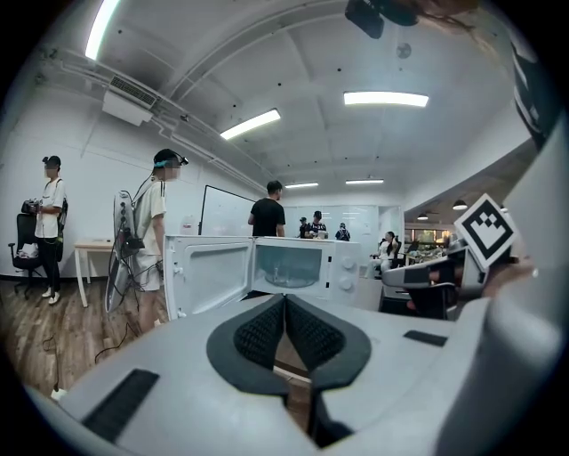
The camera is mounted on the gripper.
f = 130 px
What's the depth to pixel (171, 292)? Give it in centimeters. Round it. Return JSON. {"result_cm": 22}
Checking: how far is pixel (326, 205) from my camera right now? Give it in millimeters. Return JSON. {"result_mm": 5681}
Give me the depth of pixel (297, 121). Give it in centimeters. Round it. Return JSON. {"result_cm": 290}
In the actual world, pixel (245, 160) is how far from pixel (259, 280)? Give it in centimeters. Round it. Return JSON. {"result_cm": 475}
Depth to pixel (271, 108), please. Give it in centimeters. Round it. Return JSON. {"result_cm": 246}
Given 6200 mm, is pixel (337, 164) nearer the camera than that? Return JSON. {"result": true}
